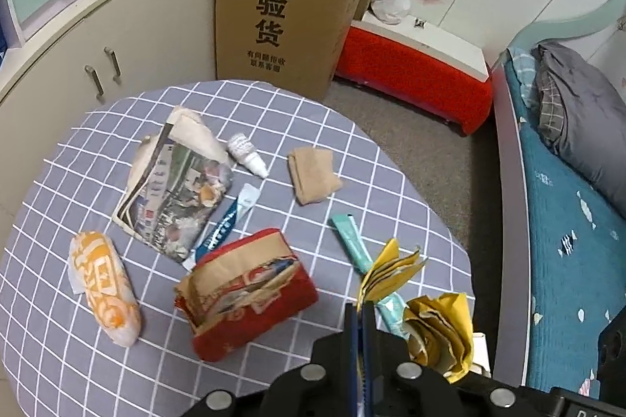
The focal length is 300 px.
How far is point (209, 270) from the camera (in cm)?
22.1
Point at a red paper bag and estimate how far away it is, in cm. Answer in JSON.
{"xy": [251, 296], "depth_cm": 22.1}
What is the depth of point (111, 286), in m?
0.19
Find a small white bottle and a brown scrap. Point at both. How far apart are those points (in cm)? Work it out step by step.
Small white bottle: pixel (248, 154), depth: about 29.6 cm
Brown scrap: pixel (312, 176), depth: about 31.0 cm
Gap across the image: about 7.2 cm
Depth gap = 31.0 - 29.6 = 1.4 cm
Distance = sqrt(gap across the image^2 + depth gap^2) = sqrt(7.2^2 + 1.4^2) = 7.3 cm
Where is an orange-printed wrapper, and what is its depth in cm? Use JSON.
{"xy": [104, 286], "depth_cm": 18.5}
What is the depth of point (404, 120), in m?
1.42
